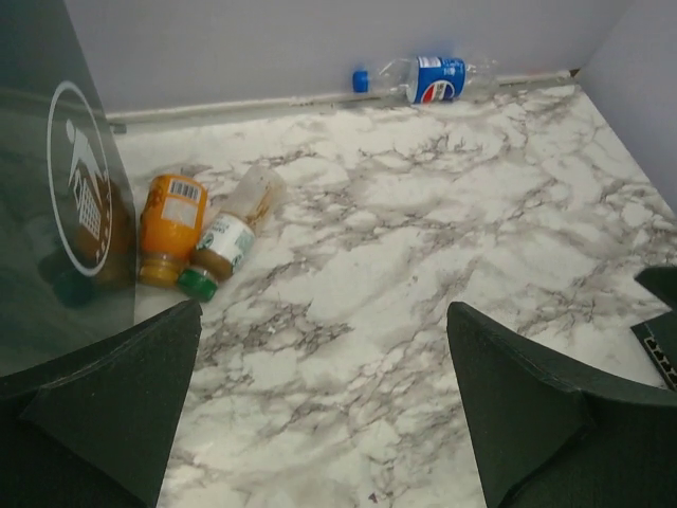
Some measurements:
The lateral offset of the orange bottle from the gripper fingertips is 17.2 cm to the left.
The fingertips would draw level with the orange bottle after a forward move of 23.6 cm.
